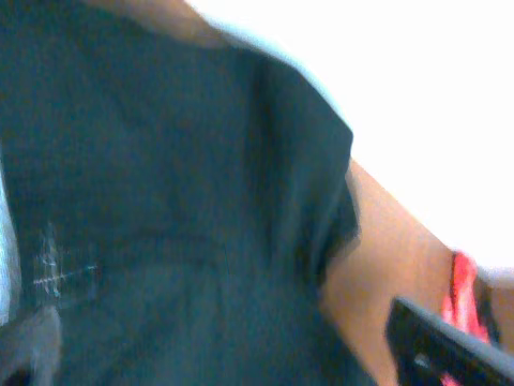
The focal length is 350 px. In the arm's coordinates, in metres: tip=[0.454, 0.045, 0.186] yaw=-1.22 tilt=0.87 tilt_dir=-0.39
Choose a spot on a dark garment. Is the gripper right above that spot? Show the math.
Dark garment: at (176, 143)
Spot straight below the gripper: (51, 270)
Offset right in the image ≈ 0.098 m
Offset up in the image ≈ 0.112 m
Image right, in the arm's axes = (cos(yaw), sin(yaw)) = (cos(-1.22), sin(-1.22)) = (0.344, -0.939)
Image up, in the arm's axes = (-sin(yaw), cos(yaw)) = (0.939, 0.344)
Move = offset right · image right + offset up · image up = 0.098 · (0.344, -0.939) + 0.112 · (0.939, 0.344) = (0.139, -0.053) m
Target = tip + move = (0.454, 0.045) + (0.139, -0.053) = (0.593, -0.008) m
Length of the move = √(0.139² + (-0.053)²) = 0.149 m
Lined up (within 0.02 m)? 0.149 ≥ 0.02, so no
